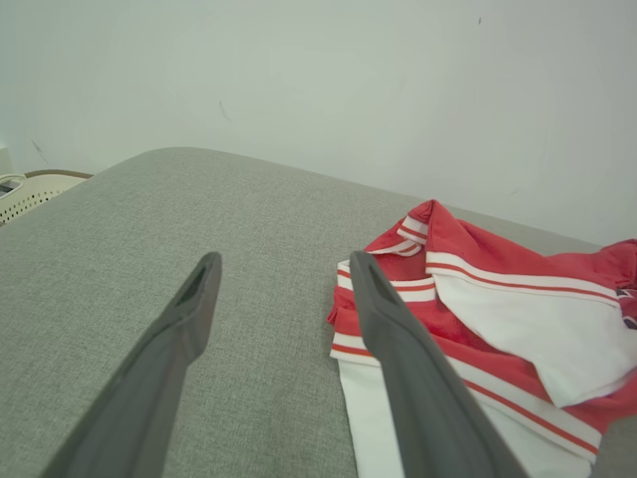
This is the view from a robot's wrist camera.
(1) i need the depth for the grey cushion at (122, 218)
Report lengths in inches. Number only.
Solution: 10.5
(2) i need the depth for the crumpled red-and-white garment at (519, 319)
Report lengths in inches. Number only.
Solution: 8.9
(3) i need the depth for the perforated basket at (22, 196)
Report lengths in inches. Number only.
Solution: 23.7
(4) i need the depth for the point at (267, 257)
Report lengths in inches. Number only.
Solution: 10.2
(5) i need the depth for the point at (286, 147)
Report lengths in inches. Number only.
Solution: 23.6
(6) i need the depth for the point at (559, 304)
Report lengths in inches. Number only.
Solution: 9.6
